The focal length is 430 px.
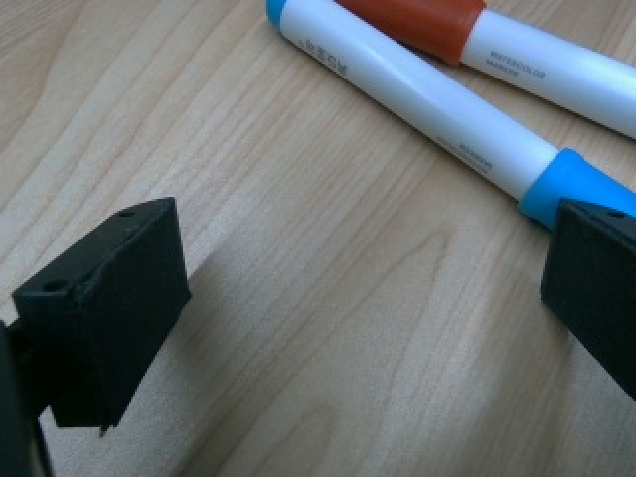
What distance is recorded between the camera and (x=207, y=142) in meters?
0.12

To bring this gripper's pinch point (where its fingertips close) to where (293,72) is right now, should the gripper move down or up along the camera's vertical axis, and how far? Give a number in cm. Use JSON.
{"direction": "up", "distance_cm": 4.4}

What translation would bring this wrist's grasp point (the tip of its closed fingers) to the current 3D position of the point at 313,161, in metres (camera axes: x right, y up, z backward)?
(-0.011, 0.015, -0.006)

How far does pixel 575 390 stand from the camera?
8.9 centimetres

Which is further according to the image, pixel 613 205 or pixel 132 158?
pixel 132 158

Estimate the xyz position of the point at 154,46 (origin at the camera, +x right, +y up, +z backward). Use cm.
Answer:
(-4.9, 5.7, -13.1)

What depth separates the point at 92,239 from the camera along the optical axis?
0.229 ft

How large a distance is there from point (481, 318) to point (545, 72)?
0.07m

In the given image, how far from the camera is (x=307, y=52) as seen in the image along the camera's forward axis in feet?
0.42

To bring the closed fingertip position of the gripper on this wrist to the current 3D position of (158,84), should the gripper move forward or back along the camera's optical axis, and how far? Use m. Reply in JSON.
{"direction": "forward", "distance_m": 0.018}

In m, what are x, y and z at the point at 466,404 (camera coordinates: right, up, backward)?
(0.031, -0.035, -0.089)

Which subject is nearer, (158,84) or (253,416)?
(253,416)

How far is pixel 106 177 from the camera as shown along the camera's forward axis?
0.11 metres

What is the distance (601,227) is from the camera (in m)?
0.07

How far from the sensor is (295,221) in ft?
0.35

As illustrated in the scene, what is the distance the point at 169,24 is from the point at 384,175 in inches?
3.27

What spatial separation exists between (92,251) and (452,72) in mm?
106

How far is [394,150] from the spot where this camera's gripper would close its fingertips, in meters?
0.02

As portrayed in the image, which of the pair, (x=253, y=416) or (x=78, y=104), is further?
(x=78, y=104)

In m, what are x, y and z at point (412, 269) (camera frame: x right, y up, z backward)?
(0.022, -0.007, -0.101)

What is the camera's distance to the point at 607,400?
0.290 feet

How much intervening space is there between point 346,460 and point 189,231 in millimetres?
63

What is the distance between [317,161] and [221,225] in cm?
2.9

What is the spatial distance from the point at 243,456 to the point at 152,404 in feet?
0.07

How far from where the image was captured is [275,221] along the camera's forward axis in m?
0.11
